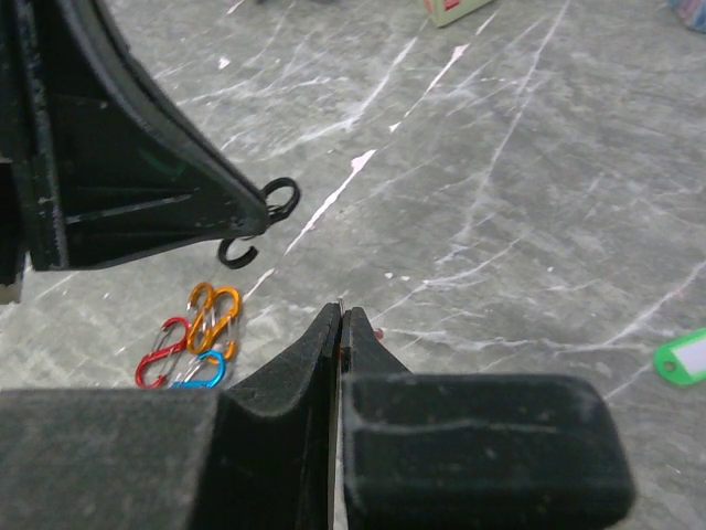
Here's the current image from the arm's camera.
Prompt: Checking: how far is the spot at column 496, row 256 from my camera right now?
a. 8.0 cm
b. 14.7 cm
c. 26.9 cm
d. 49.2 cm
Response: c

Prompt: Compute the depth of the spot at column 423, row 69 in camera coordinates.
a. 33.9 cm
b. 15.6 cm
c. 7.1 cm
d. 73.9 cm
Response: a

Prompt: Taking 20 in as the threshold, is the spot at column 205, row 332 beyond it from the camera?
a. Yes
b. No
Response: b

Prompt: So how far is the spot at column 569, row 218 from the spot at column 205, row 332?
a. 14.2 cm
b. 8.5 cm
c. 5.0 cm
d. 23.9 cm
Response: d

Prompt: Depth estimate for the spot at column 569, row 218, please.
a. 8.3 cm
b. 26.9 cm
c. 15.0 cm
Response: b

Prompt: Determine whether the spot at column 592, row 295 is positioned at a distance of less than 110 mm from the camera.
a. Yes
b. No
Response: b

